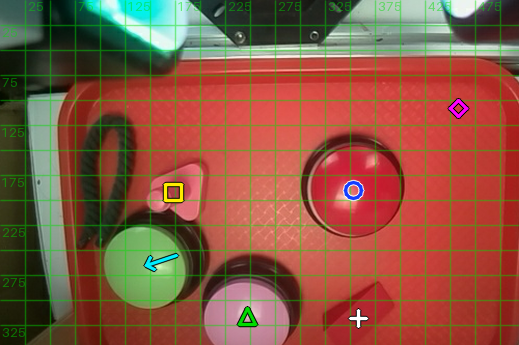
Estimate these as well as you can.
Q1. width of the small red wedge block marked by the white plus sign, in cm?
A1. Roughly 3.3 cm.

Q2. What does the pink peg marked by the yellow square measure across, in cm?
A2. Roughly 4.4 cm.

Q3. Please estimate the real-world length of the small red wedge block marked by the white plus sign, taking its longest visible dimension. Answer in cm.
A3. Roughly 6.4 cm.

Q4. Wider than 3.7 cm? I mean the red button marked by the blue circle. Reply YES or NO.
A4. YES.

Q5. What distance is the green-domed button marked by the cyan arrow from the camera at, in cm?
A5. Roughly 27.0 cm.

